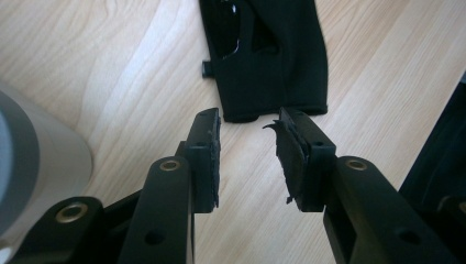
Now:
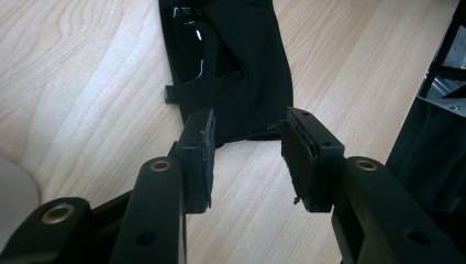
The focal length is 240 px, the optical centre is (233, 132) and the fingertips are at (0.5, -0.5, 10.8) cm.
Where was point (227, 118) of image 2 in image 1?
[262, 93]
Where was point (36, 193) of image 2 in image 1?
[90, 157]
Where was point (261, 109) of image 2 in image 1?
[295, 84]
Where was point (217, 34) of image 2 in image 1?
[253, 9]
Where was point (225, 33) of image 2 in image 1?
[261, 9]
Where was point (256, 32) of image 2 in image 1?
[292, 7]
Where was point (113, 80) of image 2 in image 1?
[154, 55]
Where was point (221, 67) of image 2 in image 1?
[257, 42]
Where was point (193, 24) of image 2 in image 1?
[230, 1]
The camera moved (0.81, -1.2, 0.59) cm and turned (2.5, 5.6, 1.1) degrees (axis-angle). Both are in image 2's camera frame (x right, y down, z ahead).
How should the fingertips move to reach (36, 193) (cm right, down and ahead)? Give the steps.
Same point in image 1: (90, 157)
Lens distortion: small
With the camera's turn undone = (90, 157) rotated by (-2.5, -5.6, -1.1) degrees = (56, 173)
Shift in x = 56 - 36 = 20 px
Pixels from centre = 56 - 233 = -177 px
Depth = (focal length * move right - pixels from centre * move ahead) / shift = (240 * 0.81 - (-177) * 0.59) / 20 = (194.4 - (-104.43)) / 20 = 298.83 / 20 = 14.9 cm
Right of the camera ~ -12.4 cm
Down from the camera ~ 3.8 cm
From the fingertips = (right, down, depth) - fingertips = (-12.4, 3.8, 14.9) - (0.5, -0.5, 10.8) = (-12.9, 4.3, 4.1) cm
Between the fingers? no
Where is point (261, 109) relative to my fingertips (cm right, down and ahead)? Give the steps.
Same point in image 1: (295, 84)
Lens distortion: small
With the camera's turn undone = (295, 84) rotated by (-2.5, -5.6, -1.1) degrees = (269, 95)
Shift in y = 95 - 109 = -14 px
Pixels from centre = 95 - 132 = -37 px
Depth = (focal length * move down - pixels from centre * move ahead) / shift = (240 * (-1.2) - (-37) * 0.59) / (-14) = (-288 - (-21.83)) / (-14) = -266.17 / (-14) = 19.0 cm
Right of the camera = (x - centre x) * depth / focal length = (261 - 233) * 19.0 / 240 = 2.2 cm
Down from the camera = (y - centre y) * depth / focal length = (109 - 132) * 19.0 / 240 = -1.8 cm
From the fingertips = (right, down, depth) - fingertips = (2.2, -1.8, 19.0) - (0.5, -0.5, 10.8) = (1.7, -1.3, 8.2) cm
Between the fingers? no
